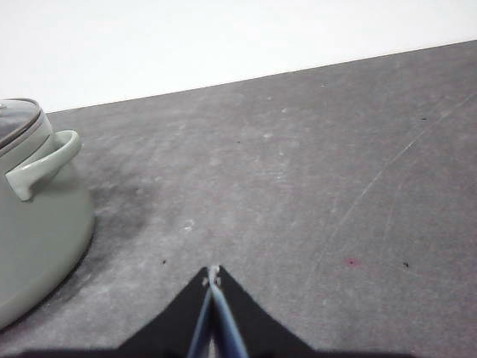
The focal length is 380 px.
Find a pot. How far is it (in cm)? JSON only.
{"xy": [14, 207], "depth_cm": 28.4}
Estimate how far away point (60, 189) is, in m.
0.322
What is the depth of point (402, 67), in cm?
60.8
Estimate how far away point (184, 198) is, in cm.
43.1
